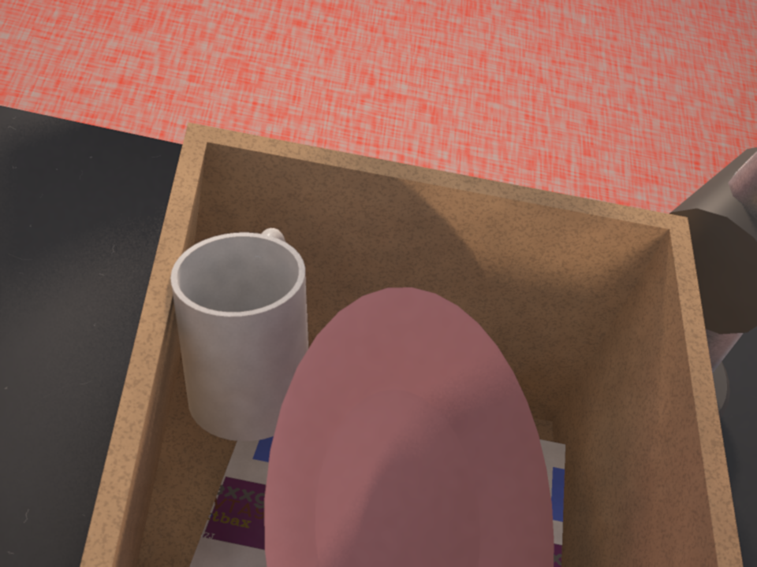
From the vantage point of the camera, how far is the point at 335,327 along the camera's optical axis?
0.526 m

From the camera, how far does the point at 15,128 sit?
911 mm

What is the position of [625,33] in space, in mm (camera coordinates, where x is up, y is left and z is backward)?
(490, -484, -2224)

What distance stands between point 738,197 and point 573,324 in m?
0.133

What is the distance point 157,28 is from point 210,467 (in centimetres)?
134.8

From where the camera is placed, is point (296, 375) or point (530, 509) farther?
point (530, 509)

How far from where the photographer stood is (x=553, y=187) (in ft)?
6.254

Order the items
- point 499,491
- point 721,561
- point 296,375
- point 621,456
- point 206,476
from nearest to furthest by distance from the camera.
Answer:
point 296,375, point 721,561, point 499,491, point 621,456, point 206,476

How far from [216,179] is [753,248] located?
0.320 meters

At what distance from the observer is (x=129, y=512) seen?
53.0cm

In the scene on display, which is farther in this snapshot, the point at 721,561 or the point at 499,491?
the point at 499,491

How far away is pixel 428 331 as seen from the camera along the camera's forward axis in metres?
0.593

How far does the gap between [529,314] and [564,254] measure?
0.204 ft

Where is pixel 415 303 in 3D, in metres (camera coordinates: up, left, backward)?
(-0.010, -0.019, -0.580)

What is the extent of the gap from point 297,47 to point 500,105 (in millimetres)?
372

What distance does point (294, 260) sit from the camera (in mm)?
586

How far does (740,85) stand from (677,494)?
5.776 ft

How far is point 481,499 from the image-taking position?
0.624 m

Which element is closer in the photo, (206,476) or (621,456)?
(621,456)

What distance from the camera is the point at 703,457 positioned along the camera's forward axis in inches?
22.50

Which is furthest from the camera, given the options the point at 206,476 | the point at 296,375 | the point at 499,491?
the point at 206,476

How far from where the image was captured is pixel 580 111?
6.713 feet

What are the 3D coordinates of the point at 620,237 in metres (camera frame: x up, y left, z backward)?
(0.028, -0.145, -0.679)
